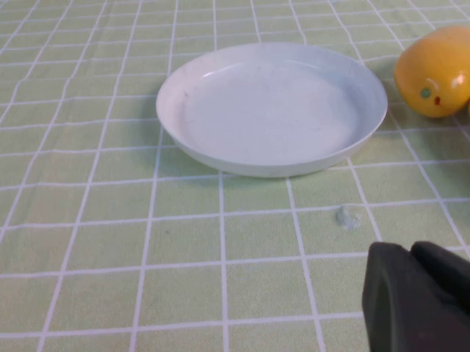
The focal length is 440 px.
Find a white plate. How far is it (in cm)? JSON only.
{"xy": [269, 109], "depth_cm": 38.1}
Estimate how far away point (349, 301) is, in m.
0.244
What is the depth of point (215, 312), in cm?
24.3
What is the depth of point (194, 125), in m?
0.370
